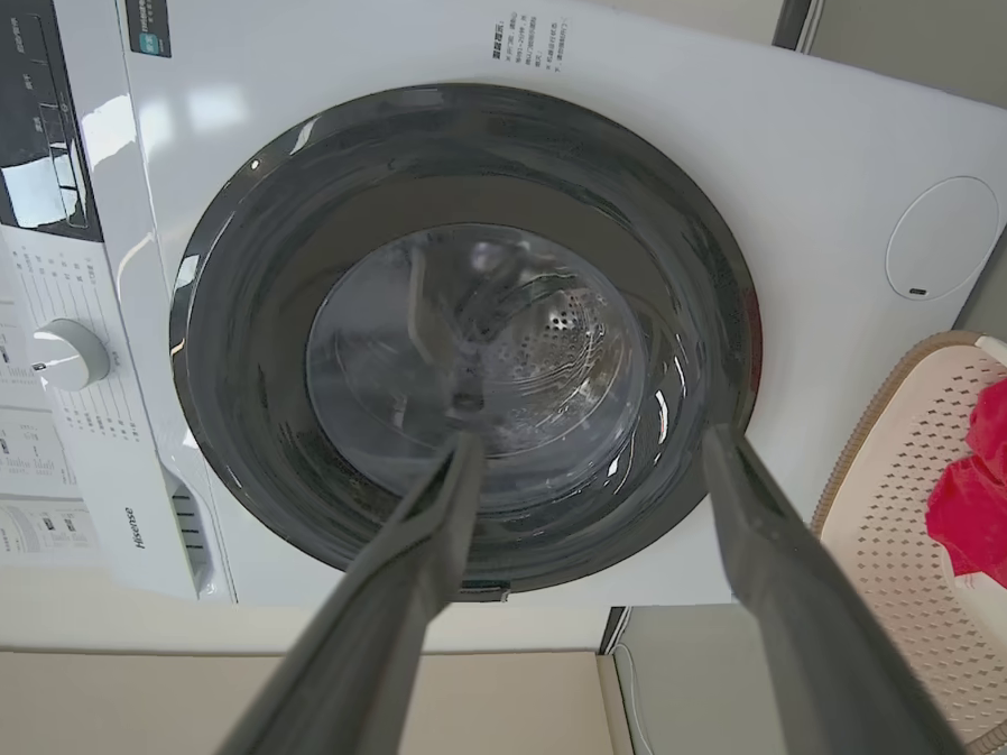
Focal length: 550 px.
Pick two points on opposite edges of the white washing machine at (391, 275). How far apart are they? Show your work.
True span ≈ 85.7 cm
Edge pixels: (20, 274), (975, 278)
Span in pixels = √((975 - 20)² + (278 - 274)²) = 955 px
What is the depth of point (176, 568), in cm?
61.3
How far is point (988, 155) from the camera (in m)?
0.48
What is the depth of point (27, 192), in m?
0.41
